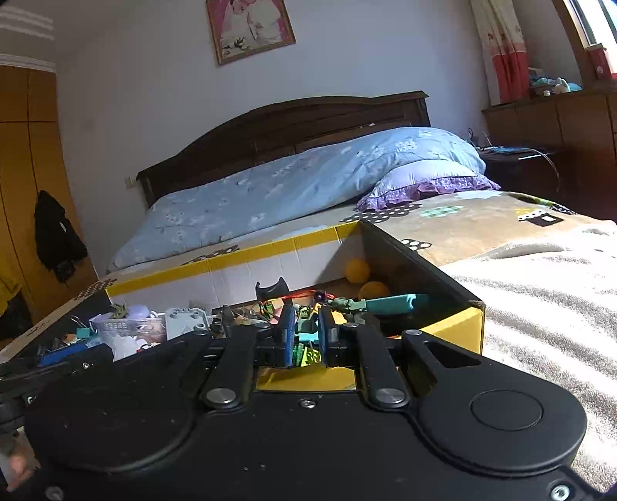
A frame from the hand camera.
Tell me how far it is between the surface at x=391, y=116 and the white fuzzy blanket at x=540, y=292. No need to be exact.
Around 1753 mm.
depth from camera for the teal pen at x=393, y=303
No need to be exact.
The camera is 202 mm from the teal pen at x=393, y=303.
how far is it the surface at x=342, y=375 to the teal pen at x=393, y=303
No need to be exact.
Straight line: 90 mm.
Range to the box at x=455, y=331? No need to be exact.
That's 132 mm.
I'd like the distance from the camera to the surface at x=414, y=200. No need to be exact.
That's 937 mm.
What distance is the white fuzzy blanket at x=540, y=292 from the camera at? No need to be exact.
Estimated at 242 mm.
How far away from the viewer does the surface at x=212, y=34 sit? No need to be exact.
1643 mm from the camera.
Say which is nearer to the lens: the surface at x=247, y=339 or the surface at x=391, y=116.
I'd say the surface at x=247, y=339.
